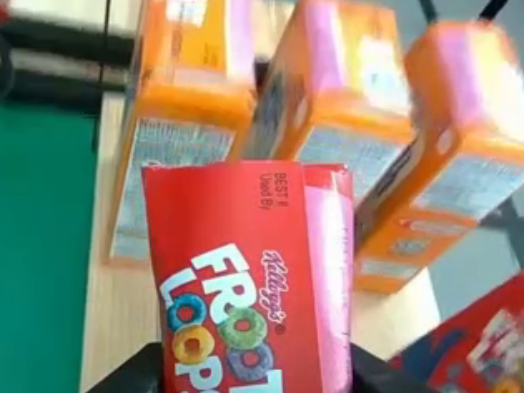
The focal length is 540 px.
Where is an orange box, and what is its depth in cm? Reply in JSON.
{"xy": [474, 155], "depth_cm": 20.8}
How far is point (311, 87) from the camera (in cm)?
19.4
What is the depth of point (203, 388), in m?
0.085
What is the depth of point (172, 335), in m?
0.089
